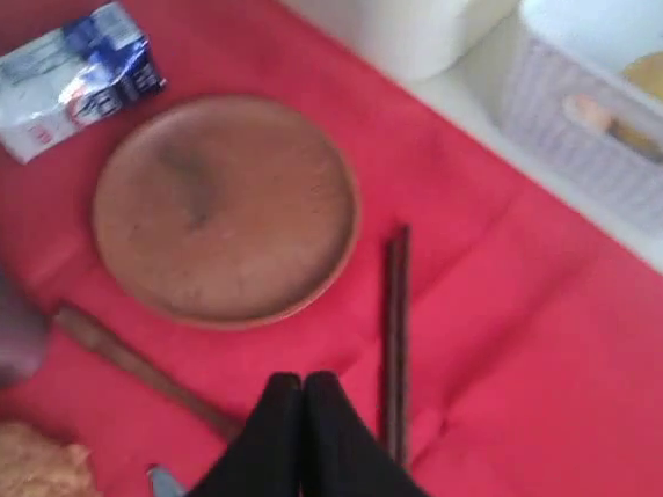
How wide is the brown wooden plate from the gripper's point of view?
Approximately 144 millimetres.
